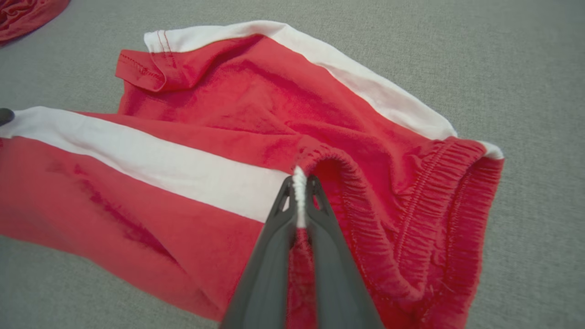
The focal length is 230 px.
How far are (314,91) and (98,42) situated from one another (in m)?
0.281

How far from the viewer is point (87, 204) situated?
0.139 metres

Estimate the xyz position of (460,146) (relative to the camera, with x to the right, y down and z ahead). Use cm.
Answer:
(9.1, -0.9, 12.1)

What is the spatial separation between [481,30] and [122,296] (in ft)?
1.215

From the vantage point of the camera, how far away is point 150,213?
12.9 cm

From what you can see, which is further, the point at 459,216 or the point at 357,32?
the point at 357,32

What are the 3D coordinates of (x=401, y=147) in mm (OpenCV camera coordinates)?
(70, -10, 145)

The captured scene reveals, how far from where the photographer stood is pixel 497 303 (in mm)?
120

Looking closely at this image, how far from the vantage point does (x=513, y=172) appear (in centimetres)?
14.6

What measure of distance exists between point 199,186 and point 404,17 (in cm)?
25.0

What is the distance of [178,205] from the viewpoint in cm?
13.5

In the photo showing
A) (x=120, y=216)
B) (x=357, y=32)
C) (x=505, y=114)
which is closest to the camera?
(x=120, y=216)

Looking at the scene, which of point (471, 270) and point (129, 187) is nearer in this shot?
point (471, 270)

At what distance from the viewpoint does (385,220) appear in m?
0.124

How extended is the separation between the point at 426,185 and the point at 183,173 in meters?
0.146

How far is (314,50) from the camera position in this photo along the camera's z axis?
0.185 metres

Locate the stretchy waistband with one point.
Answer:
[411, 205]

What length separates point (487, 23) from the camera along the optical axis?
0.694 feet
